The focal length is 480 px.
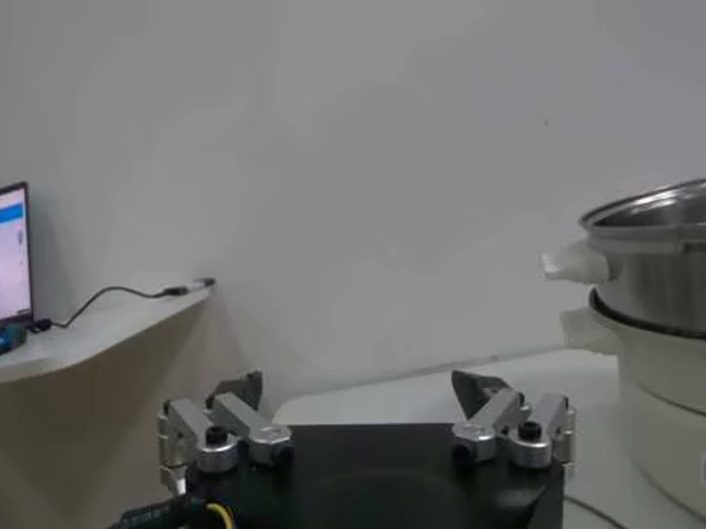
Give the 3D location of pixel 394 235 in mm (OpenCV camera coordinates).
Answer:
(62, -44, 724)

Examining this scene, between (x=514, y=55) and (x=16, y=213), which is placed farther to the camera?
(x=16, y=213)

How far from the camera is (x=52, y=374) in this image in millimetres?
849

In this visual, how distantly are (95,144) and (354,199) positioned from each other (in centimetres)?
44.3

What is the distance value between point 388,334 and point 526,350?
8.19 inches

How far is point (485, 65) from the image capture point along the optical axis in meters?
0.671

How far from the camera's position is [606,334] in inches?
14.91

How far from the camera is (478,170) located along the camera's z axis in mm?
694

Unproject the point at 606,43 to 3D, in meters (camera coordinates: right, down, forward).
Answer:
(0.335, -0.292, 0.646)

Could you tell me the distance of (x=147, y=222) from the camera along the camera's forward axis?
0.776m

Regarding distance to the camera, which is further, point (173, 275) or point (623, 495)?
point (173, 275)

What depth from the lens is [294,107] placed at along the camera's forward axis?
715 mm

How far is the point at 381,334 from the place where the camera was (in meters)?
0.753

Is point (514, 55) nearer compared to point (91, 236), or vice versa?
point (514, 55)

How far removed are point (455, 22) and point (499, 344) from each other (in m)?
0.468

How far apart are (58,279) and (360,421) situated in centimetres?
59.7

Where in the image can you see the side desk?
[56,345]

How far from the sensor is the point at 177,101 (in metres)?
0.737
